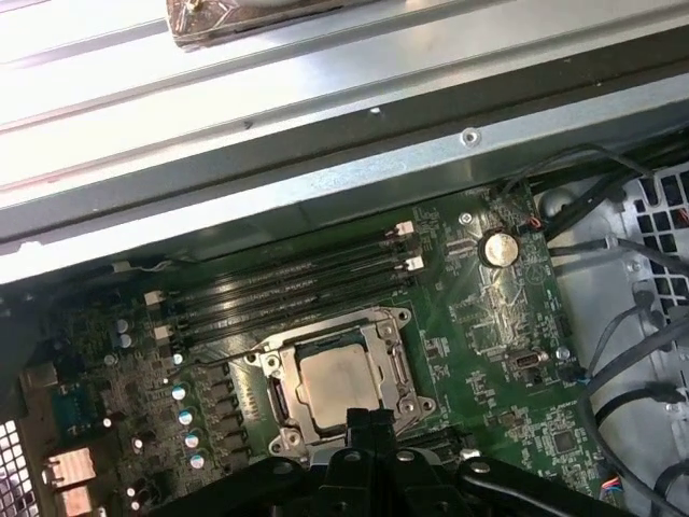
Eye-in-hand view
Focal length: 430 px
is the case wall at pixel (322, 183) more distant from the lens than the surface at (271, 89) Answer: no
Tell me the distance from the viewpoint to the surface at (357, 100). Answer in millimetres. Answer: 284 mm
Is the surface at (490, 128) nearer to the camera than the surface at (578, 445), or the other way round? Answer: the surface at (490, 128)
